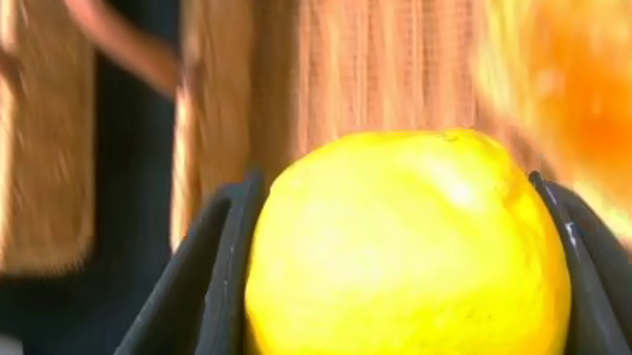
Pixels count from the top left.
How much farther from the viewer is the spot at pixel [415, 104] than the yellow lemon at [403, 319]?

I'd say 19.3 centimeters.

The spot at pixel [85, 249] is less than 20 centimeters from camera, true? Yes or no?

No

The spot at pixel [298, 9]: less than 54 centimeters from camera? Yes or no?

Yes

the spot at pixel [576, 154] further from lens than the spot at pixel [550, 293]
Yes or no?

Yes

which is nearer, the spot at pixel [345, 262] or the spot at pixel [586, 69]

The spot at pixel [345, 262] is nearer the lens.

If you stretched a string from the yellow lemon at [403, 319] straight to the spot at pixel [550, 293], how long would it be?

Around 2.7 centimeters, point to point.

